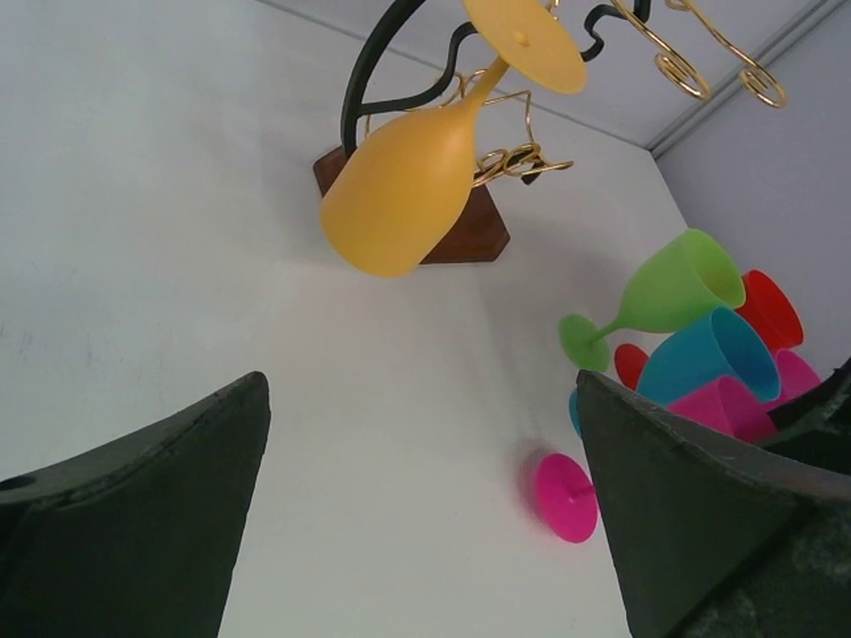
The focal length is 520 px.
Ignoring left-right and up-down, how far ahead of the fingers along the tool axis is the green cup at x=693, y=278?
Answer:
The green cup at x=693, y=278 lies ahead of the gripper tips, along the gripper axis, by 9.0in.
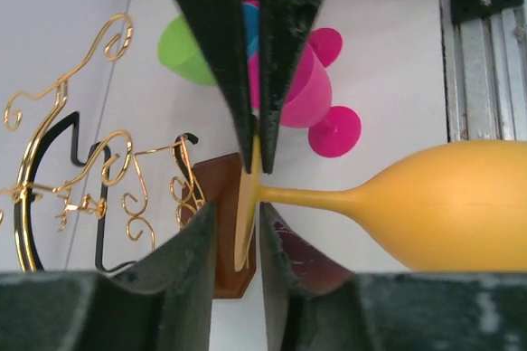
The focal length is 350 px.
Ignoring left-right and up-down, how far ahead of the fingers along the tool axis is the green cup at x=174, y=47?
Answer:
The green cup at x=174, y=47 lies ahead of the gripper tips, along the gripper axis, by 14.3in.
